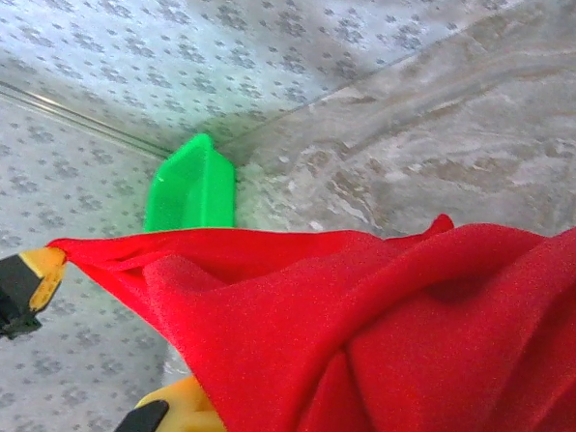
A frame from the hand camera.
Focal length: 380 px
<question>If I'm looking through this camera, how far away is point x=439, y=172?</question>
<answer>That's 19.5 in.</answer>
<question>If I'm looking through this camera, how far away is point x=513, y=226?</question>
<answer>That's 16.3 in.</answer>
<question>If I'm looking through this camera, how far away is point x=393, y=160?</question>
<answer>That's 21.8 in.</answer>
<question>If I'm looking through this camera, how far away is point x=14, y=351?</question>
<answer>That's 28.0 in.</answer>
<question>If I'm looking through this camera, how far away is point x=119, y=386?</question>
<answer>That's 32.9 in.</answer>
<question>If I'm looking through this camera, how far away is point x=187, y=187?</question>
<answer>That's 38.0 in.</answer>
